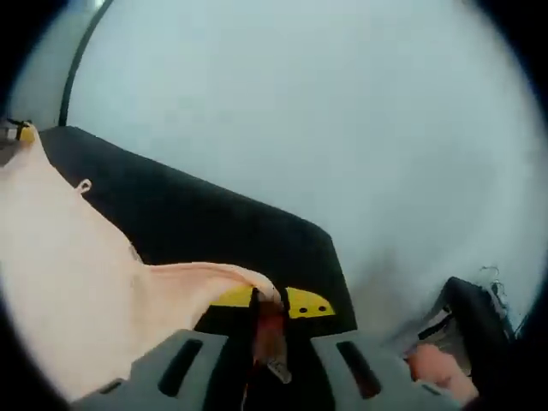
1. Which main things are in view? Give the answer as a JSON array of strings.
["peach cloth", "black surface", "pale wall-like surface", "grey gripper fingers", "yellow parts", "black object at the right"]
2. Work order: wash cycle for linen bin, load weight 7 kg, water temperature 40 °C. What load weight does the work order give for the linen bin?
The work order gives a load weight of 7 kg.
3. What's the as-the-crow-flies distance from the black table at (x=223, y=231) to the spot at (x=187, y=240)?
5.8 cm
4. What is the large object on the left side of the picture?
A peach cloth
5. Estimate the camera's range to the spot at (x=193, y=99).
32.5 cm
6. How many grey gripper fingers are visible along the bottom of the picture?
Two
